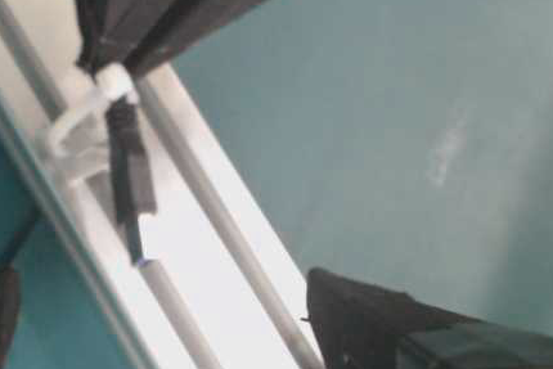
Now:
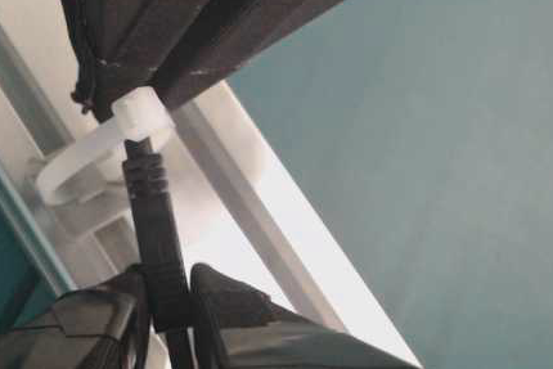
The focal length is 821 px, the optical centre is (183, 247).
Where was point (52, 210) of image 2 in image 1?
[56, 160]
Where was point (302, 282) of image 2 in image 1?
[222, 218]
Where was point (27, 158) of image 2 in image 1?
[39, 125]
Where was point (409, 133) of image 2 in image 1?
[312, 127]
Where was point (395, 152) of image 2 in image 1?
[301, 140]
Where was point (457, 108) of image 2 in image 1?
[349, 111]
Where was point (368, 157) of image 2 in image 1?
[281, 142]
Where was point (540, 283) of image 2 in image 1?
[401, 240]
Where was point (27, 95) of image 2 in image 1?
[40, 82]
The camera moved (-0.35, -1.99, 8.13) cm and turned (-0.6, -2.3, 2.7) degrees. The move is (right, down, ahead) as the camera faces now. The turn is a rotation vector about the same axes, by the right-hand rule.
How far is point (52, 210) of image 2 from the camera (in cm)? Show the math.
Same point in image 1: (56, 160)
Lens distortion: small
With the camera's turn undone = (56, 160) rotated by (0.6, 2.3, -2.7) degrees = (85, 157)
Disparity in y = 157 - 210 = -53 px
Pixels from centre = 157 - 247 = -90 px
Depth = (focal length * move down - pixels from centre * move ahead) / disparity = (821 * (-1.99) - (-90) * 8.13) / (-53) = (-1633.79 - (-731.7)) / (-53) = -902.09 / (-53) = 17.0 cm
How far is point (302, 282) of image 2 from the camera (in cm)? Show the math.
Same point in image 1: (222, 218)
Lens distortion: small
With the camera's turn undone = (222, 218) rotated by (0.6, 2.3, -2.7) degrees = (254, 207)
Disparity in y = 207 - 282 = -75 px
Pixels from centre = 207 - 247 = -40 px
Depth = (focal length * move down - pixels from centre * move ahead) / disparity = (821 * (-1.99) - (-40) * 8.13) / (-75) = (-1633.79 - (-325.2)) / (-75) = -1308.59 / (-75) = 17.4 cm
